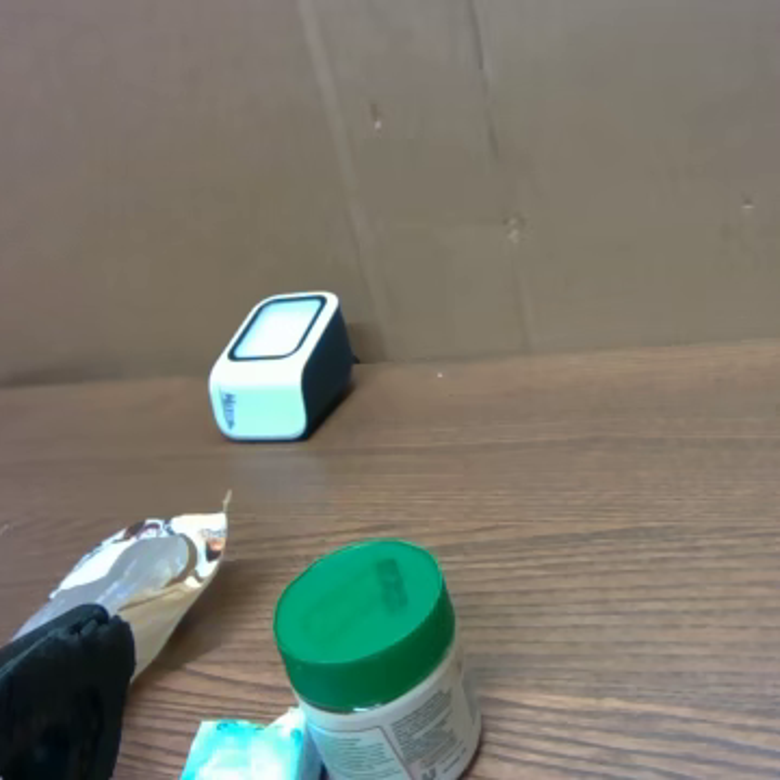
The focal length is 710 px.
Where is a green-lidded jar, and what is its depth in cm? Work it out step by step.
Location: (365, 614)
Opposite edges: (295, 689), (459, 647)
Span in pixels = sqrt((459 - 295)^2 + (689 - 647)^2) = 169 px
Real span ≈ 6.0 cm
Distance = focal length * real span / span in pixels = 710 * 6.0 / 169 = 25.2 cm
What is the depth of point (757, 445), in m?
0.455
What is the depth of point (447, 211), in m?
0.616
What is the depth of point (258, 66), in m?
0.599
